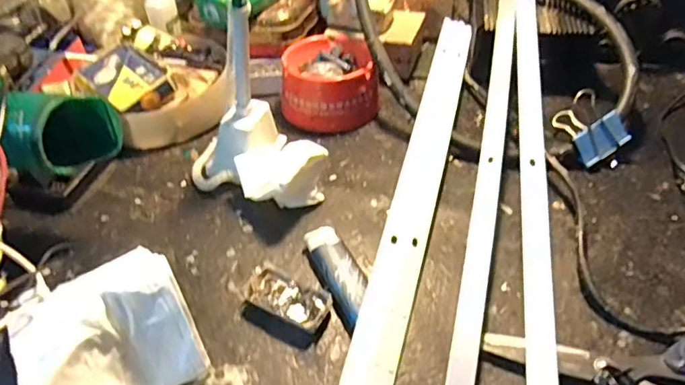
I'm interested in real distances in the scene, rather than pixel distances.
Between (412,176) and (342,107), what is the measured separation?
0.326 ft

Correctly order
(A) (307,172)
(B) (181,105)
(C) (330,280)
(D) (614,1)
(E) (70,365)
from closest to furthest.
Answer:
(E) (70,365) → (C) (330,280) → (A) (307,172) → (B) (181,105) → (D) (614,1)

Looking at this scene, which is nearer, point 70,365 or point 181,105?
point 70,365

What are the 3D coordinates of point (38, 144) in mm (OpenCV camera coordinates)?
(-171, -27, 299)

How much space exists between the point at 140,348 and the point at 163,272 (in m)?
0.04

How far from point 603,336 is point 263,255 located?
0.21 meters

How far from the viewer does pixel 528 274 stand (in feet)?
1.00

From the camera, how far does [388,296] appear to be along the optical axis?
307 mm

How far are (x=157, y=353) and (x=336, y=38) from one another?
31.7 centimetres

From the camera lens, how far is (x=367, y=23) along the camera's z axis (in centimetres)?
44.2

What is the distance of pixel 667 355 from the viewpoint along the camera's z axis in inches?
11.19

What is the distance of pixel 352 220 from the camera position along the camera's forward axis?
371 millimetres

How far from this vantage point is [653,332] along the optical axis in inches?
11.76

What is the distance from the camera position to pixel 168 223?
370mm

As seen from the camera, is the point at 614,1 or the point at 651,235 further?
the point at 614,1

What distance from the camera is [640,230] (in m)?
0.36

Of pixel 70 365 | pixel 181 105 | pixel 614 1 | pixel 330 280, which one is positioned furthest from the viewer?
pixel 614 1

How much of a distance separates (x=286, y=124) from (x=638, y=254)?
0.29m

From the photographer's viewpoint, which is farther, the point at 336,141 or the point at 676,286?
the point at 336,141

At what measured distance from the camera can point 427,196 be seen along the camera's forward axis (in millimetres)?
366

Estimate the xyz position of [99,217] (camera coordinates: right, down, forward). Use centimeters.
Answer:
(-17.0, 1.7, 37.3)

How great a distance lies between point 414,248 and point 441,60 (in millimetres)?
224

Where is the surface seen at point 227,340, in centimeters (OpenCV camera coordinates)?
(-6.4, 8.3, 29.8)
